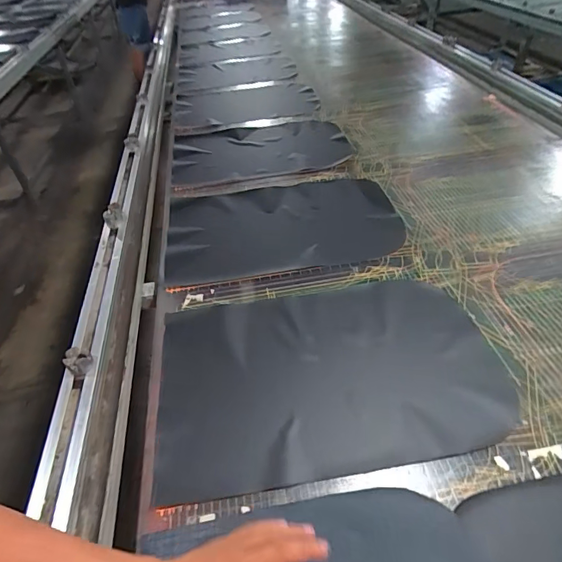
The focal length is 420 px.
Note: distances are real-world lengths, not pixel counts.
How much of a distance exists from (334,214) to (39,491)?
2.450 ft

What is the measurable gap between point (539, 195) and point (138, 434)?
3.308 ft

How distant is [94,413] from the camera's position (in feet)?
2.02

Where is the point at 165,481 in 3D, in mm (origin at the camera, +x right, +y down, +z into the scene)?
(-147, 254, 531)

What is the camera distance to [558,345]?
0.66 m

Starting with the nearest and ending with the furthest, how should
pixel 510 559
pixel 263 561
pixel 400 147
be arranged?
pixel 263 561, pixel 510 559, pixel 400 147

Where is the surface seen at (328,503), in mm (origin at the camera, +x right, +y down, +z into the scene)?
(58, 267, 506)

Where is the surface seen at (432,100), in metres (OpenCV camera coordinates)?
(0.612, -0.729, 1.678)

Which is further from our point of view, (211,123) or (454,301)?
(211,123)

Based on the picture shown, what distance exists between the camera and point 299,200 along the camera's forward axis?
1015 millimetres

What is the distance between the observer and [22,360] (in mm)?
1760

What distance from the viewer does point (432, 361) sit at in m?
0.66

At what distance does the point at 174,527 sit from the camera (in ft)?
1.64

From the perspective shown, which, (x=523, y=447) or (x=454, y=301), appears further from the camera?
(x=454, y=301)

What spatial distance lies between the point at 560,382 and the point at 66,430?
71.4 cm

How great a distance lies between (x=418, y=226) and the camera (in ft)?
3.04

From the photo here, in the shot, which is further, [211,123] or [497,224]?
[211,123]

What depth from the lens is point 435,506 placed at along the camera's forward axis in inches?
19.51

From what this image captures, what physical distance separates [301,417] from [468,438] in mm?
222

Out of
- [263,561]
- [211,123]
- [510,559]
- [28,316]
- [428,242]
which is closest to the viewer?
[263,561]

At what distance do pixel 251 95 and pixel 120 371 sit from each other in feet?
4.57

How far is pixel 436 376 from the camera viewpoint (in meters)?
0.64

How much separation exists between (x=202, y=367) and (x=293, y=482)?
0.22 meters
